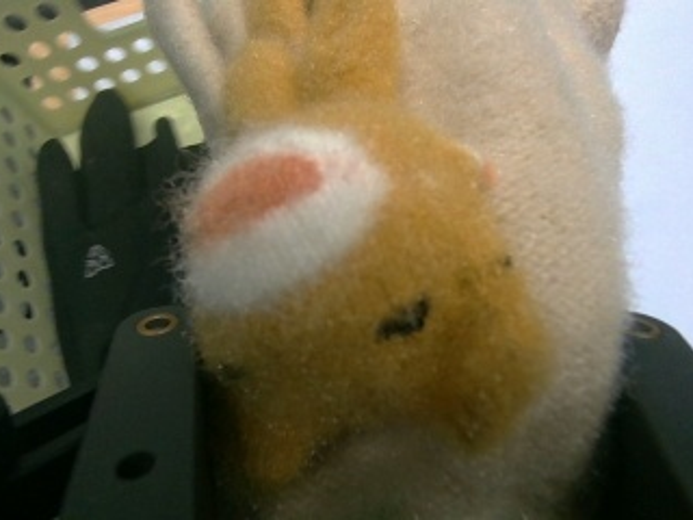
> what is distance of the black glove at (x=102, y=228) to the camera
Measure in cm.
Roughly 20.9 cm.
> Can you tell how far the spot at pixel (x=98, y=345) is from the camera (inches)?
Close to 7.7 in.
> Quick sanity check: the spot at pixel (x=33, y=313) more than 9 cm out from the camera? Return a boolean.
true
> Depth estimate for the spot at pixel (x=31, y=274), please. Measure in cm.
The camera is 20.8 cm from the spot at pixel (x=31, y=274).
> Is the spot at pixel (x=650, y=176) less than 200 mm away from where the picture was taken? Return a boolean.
false
